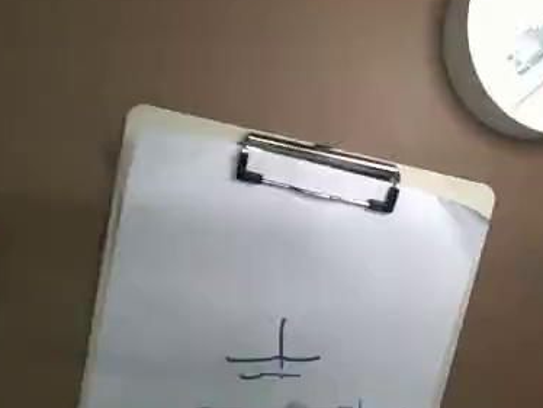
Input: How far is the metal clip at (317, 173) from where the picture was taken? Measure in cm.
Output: About 32.7 centimetres.
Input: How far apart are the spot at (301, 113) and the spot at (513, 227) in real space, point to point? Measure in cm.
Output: Best guess: 14.9 centimetres.
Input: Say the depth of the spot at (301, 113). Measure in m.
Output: I'd estimate 0.330 metres.
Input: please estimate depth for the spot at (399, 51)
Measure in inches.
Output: It's 13.1 inches away.
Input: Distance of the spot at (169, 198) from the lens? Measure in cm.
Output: 32.6 centimetres or so.
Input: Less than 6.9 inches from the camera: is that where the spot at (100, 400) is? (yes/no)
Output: No
